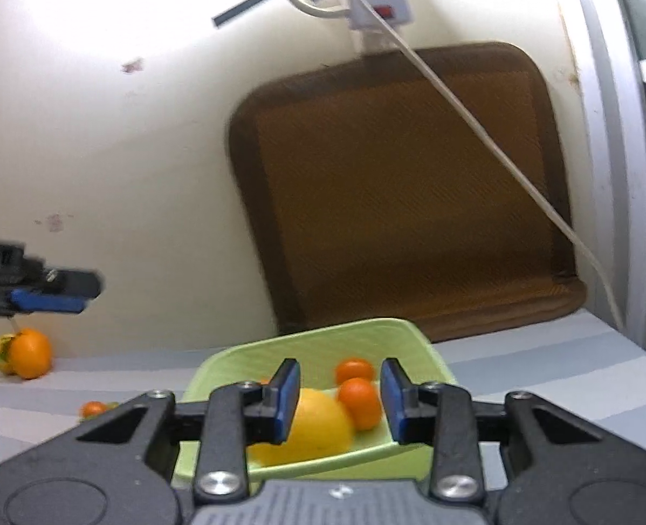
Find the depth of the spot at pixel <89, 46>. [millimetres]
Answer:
461 millimetres.
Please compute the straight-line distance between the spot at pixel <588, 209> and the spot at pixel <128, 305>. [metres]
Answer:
0.638 metres.
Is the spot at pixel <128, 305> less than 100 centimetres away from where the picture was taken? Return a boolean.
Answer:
True
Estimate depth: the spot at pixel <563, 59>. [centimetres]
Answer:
39.8 centimetres.
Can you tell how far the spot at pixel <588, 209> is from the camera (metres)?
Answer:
0.427 metres.
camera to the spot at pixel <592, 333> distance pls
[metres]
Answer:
0.336 metres.
